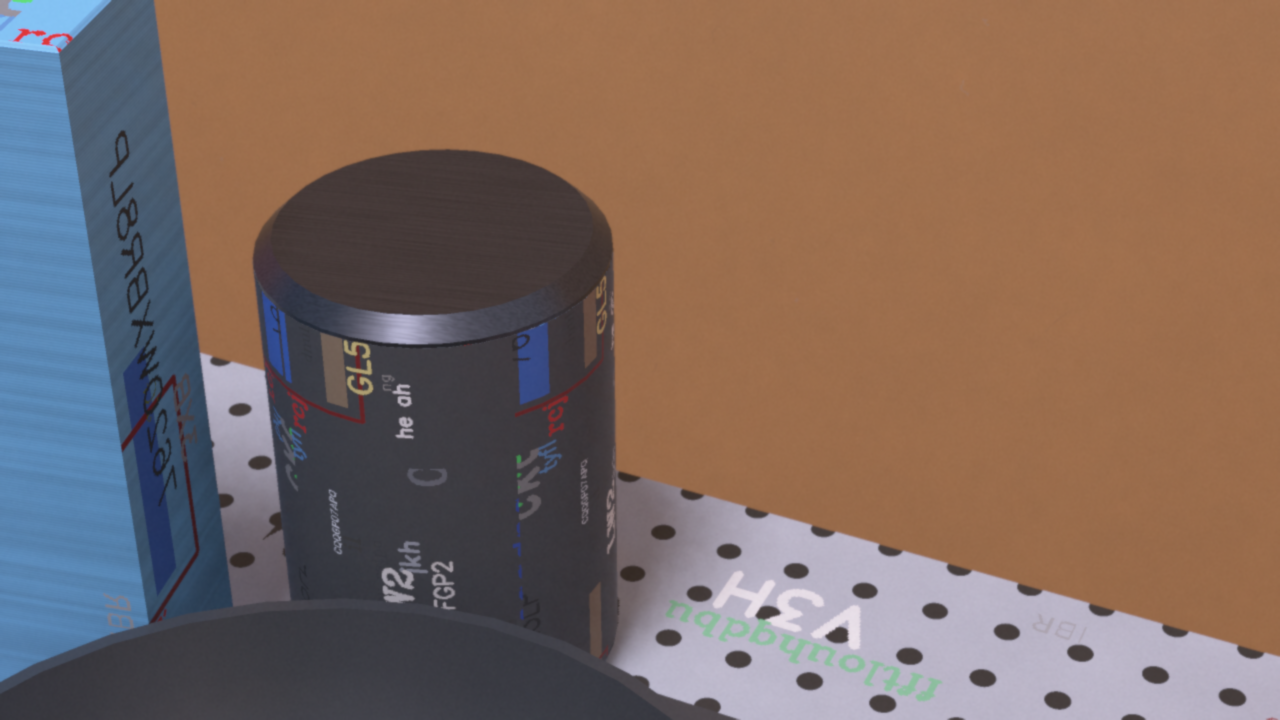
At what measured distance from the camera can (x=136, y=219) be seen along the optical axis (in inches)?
17.33

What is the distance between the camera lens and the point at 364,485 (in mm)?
479

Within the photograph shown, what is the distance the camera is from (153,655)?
1.533 ft

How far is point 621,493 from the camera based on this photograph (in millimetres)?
591

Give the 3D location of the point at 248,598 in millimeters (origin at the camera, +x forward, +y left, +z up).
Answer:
(558, 92, -56)

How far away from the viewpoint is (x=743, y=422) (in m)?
0.85

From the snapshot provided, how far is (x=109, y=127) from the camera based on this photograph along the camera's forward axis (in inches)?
16.68

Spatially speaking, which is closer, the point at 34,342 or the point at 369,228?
the point at 34,342

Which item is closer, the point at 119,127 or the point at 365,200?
the point at 119,127

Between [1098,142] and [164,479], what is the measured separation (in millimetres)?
364

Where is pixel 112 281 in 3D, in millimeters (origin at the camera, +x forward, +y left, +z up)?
(434, 97, 14)

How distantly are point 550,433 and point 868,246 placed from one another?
12.90 inches

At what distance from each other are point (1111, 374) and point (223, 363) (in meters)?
0.30

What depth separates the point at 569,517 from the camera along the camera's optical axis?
1.626ft

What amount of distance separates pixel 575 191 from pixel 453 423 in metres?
0.06

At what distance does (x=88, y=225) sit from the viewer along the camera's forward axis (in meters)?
0.42

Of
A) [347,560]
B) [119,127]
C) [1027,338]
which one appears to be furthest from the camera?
[1027,338]
